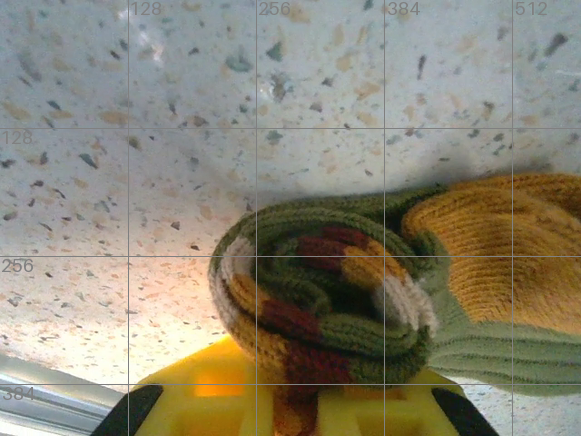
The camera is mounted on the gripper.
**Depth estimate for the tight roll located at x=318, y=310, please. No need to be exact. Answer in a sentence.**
The depth is 0.07 meters.

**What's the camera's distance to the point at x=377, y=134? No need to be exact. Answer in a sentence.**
I'd say 0.07 meters.

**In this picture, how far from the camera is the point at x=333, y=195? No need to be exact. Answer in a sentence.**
The depth is 0.08 meters.

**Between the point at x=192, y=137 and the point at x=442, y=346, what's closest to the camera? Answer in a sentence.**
The point at x=192, y=137 is the nearer one.

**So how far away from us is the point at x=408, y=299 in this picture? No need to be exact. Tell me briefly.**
Estimated at 0.07 meters.

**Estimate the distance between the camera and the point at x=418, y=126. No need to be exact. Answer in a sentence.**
I'd estimate 0.07 meters.

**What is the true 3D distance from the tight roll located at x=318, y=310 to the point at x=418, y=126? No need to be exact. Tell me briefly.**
Looks like 0.04 meters.

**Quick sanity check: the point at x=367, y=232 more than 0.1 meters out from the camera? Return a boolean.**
False

